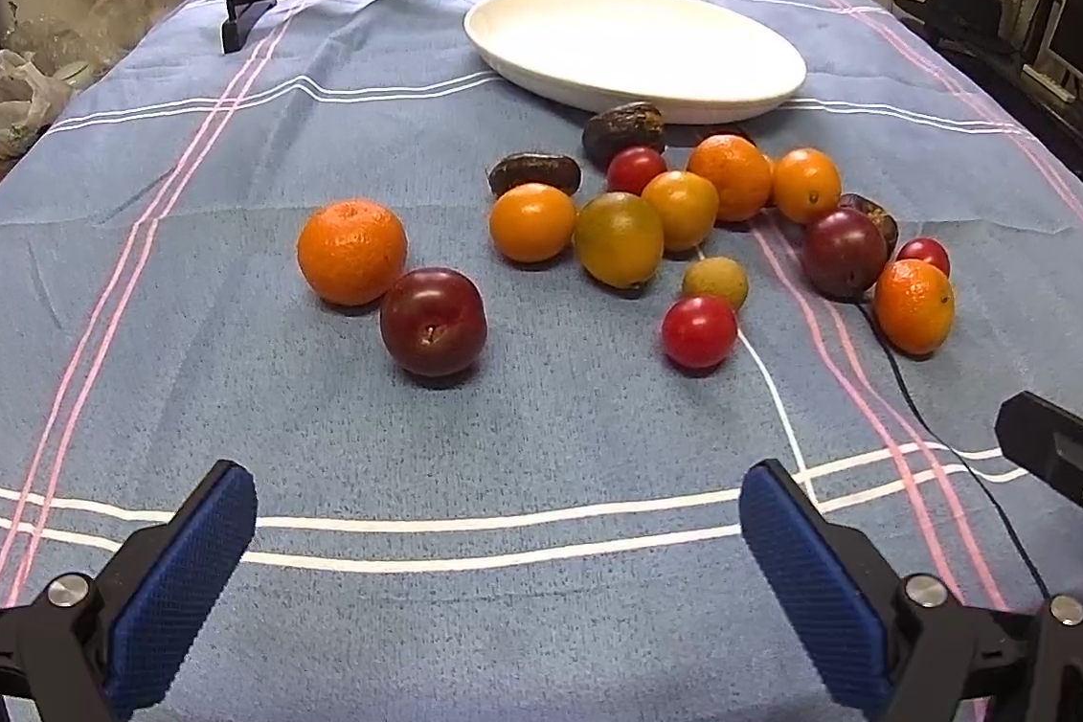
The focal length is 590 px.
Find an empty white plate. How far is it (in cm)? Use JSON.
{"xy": [633, 65], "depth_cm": 40.8}
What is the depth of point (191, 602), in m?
0.08
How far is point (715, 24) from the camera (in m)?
0.45
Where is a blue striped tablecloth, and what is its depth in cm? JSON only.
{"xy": [463, 590], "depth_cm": 15.8}
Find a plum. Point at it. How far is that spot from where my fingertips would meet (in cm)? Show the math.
Where the fingertips would meet: at (494, 456), depth ≈ 13.1 cm
Plum: at (434, 320), depth ≈ 19.7 cm
Forward = object depth - fingertip depth = 19.7 - 13.1 = 6.6 cm
Right of the fingertips ≈ -2.0 cm
Down from the fingertips ≈ -2.9 cm
Distance = sqrt(forward^2 + right^2 + down^2) = sqrt(6.6^2 + (-2.0)^2 + (-2.9)^2) = 7.5 cm
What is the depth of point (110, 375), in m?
0.21
